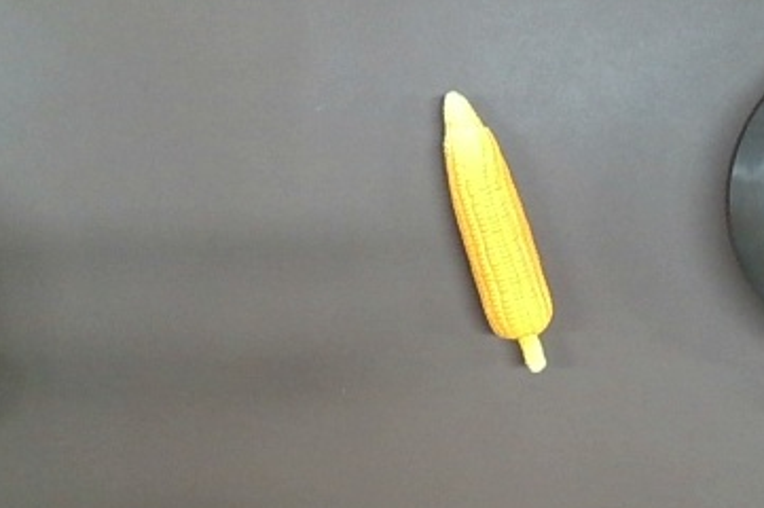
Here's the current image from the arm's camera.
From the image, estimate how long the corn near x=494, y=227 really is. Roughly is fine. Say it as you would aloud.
twenty-one centimetres
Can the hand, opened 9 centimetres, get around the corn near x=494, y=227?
yep
